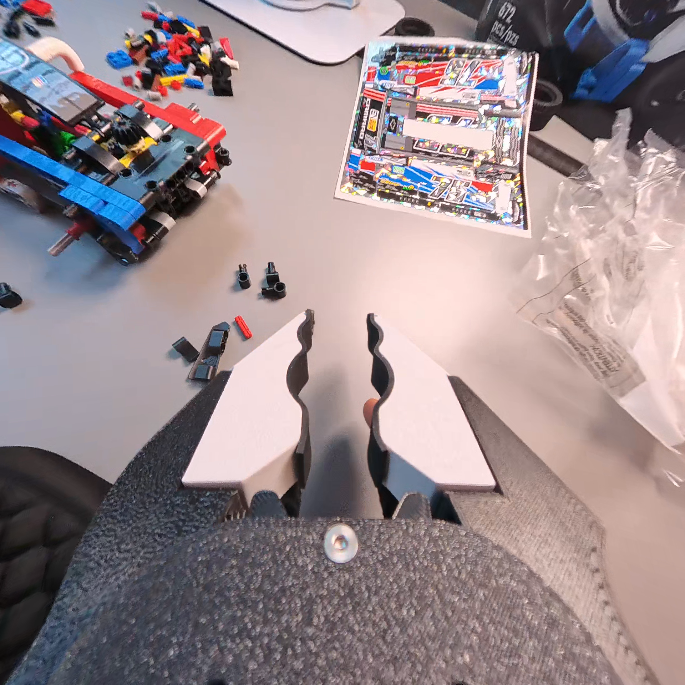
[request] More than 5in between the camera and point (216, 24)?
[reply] yes
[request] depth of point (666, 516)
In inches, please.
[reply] roughly 7in
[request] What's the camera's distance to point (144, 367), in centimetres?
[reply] roughly 17cm
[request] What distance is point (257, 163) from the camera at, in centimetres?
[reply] roughly 23cm
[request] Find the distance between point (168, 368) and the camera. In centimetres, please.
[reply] roughly 17cm
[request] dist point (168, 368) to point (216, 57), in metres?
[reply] roughly 0.29m
